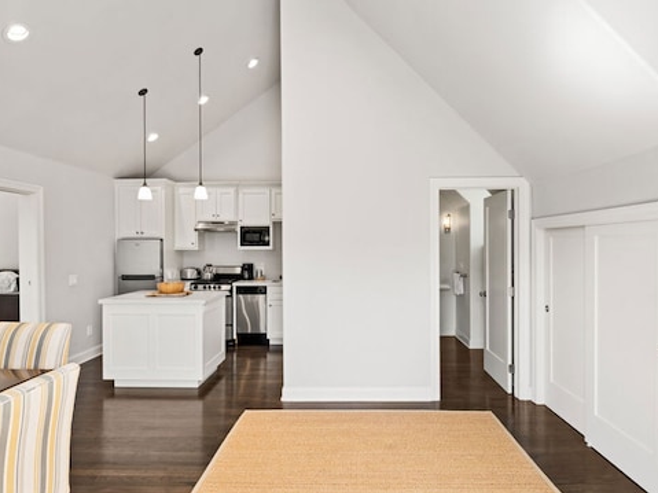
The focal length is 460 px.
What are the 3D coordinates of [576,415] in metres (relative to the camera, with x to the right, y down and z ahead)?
(1.93, 1.32, 3.54)

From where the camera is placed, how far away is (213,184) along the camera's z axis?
7043 millimetres

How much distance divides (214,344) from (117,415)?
1.40 meters

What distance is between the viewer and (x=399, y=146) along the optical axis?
14.0 feet

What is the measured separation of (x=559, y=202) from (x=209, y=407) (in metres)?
3.43

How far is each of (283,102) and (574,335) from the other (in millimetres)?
3166

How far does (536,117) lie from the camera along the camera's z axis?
10.9 feet

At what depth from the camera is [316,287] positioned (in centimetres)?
425

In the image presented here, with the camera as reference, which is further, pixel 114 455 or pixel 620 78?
pixel 114 455

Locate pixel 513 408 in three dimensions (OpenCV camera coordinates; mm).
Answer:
(1608, 1415, 3979)

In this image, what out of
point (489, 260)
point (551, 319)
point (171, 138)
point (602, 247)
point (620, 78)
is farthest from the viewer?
point (171, 138)

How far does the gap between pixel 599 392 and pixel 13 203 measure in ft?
27.4

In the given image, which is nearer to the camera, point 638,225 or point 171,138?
point 638,225

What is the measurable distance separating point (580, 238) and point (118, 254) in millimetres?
5694

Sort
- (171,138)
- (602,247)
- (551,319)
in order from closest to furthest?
(602,247), (551,319), (171,138)

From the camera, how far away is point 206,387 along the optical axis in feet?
15.2

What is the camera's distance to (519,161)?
13.4 ft

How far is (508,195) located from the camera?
14.4ft

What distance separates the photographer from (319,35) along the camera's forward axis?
14.1 ft

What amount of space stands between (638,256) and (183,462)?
3133 mm

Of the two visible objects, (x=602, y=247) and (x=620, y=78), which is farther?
(x=602, y=247)

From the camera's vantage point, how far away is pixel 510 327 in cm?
439

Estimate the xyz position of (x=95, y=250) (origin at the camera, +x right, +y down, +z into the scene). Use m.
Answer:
(-3.01, 0.06, 6.05)
